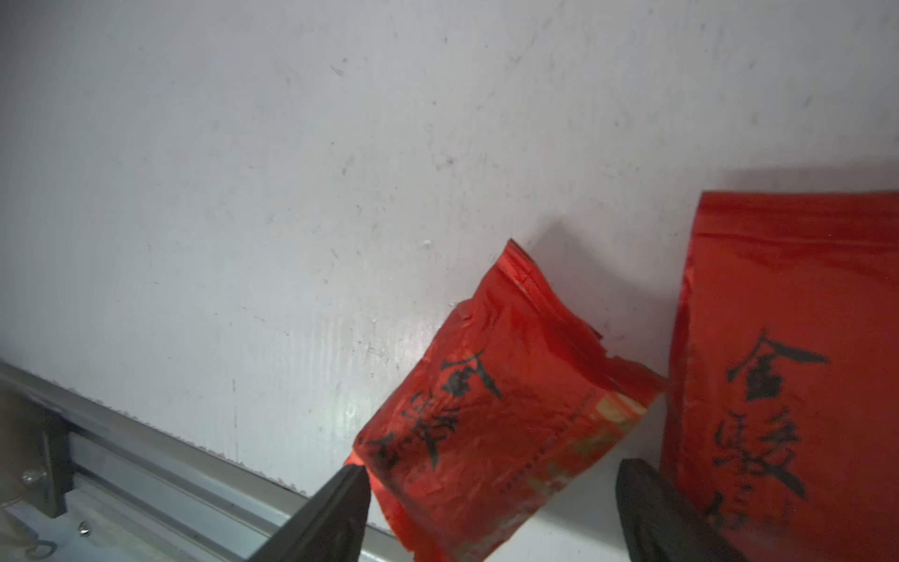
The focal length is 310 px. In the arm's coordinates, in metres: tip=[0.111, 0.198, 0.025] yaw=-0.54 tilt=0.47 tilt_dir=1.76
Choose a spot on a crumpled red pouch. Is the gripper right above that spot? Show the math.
Crumpled red pouch: pixel (497, 417)
Going straight down, the gripper lands at: (470, 471)
Error right in the image: about 0.011 m
Error up in the image: about 0.023 m
Image right, in the arm's axes = (cos(yaw), sin(yaw)) = (cos(-0.54), sin(-0.54)) = (0.858, -0.514)
Image up, in the arm's axes = (-sin(yaw), cos(yaw)) = (0.514, 0.858)
Move = error right * image right + error up * image up = 0.011 * (0.858, -0.514) + 0.023 * (0.514, 0.858) = (0.021, 0.014) m
Target = tip + move = (0.111, 0.198) + (0.021, 0.014) = (0.132, 0.212) m
Distance to move = sqrt(0.021^2 + 0.014^2) = 0.025 m
Lined up (within 0.02 m)? 0.025 >= 0.02, so no
